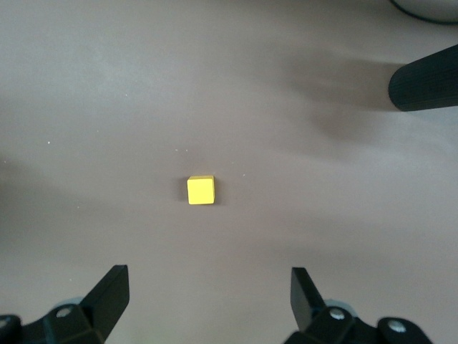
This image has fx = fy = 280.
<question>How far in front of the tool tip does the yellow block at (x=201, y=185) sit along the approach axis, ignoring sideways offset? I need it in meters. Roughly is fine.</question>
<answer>About 0.38 m</answer>
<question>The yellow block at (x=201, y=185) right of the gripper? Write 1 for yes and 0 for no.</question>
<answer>0</answer>
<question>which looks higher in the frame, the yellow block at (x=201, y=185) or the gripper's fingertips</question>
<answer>The yellow block at (x=201, y=185)</answer>
